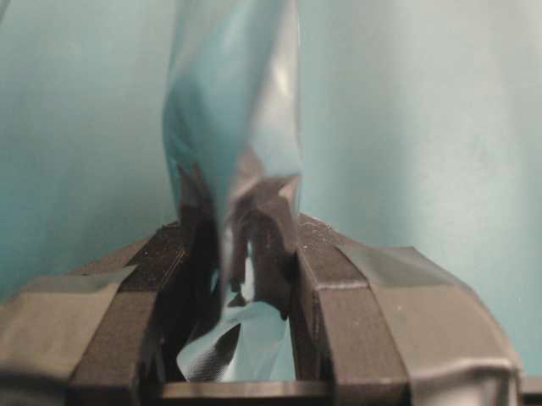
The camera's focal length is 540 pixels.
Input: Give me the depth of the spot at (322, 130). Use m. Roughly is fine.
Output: 0.18
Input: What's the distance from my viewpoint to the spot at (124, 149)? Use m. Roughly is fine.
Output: 0.17
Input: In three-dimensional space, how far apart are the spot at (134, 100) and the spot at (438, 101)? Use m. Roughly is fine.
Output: 0.10
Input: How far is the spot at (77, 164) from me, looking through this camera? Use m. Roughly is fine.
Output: 0.17
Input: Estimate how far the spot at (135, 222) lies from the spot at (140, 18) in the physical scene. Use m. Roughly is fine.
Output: 0.08
